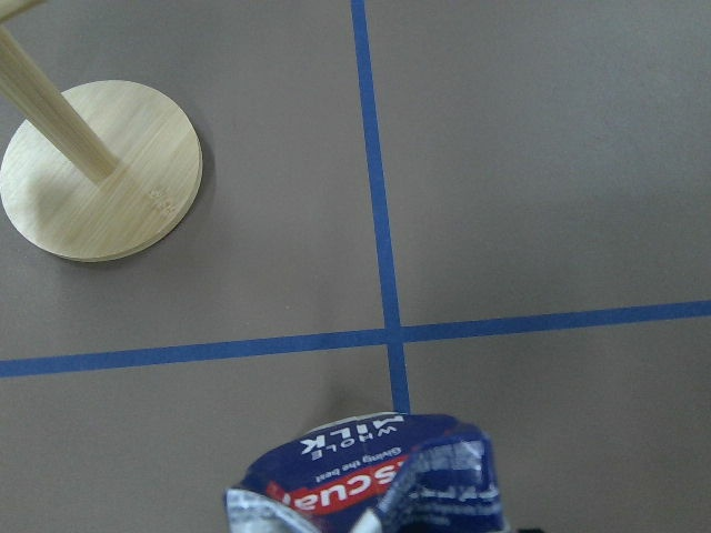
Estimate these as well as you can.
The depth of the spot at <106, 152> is 32.0 cm.
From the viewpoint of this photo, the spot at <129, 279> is 32.6 cm away.
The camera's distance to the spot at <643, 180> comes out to 35.0 cm.
